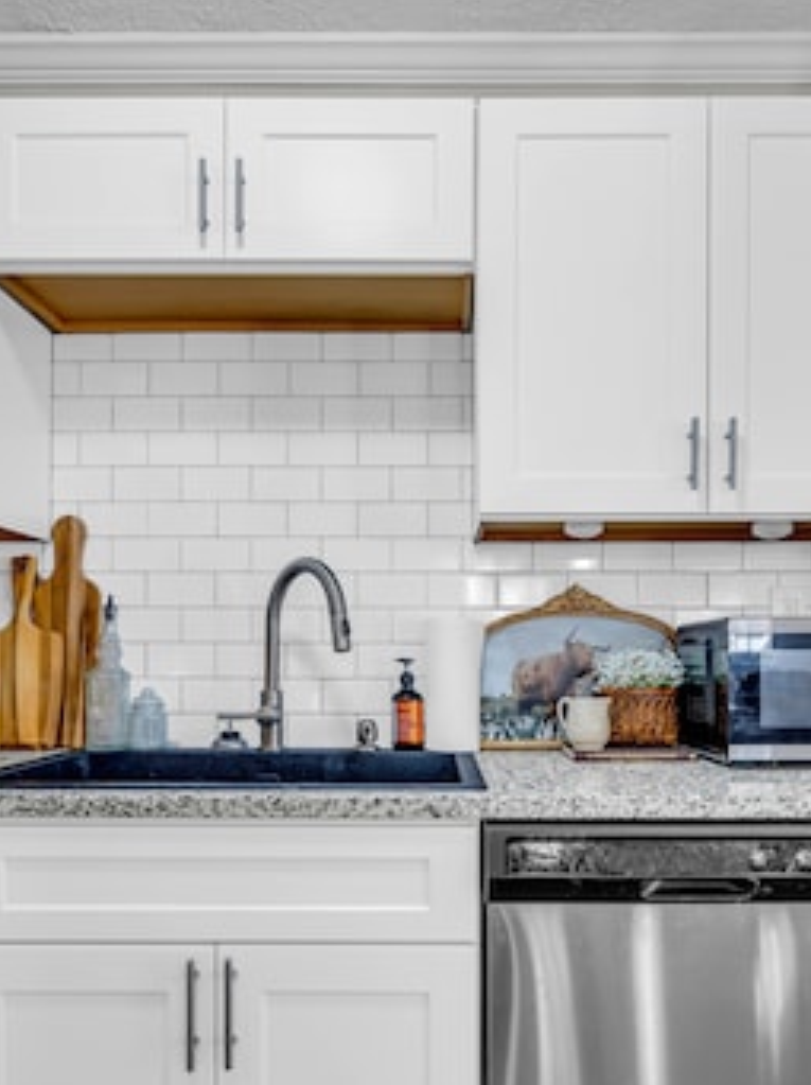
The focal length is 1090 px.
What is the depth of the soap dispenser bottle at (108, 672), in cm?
232.0
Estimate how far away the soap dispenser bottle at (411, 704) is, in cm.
230.5
